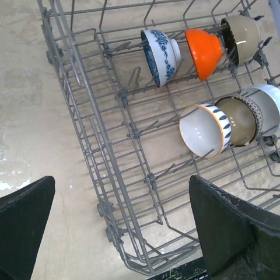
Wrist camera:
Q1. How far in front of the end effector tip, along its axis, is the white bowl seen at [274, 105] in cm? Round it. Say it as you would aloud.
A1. twenty-nine centimetres

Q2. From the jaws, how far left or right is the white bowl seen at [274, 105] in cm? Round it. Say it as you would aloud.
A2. thirty centimetres right

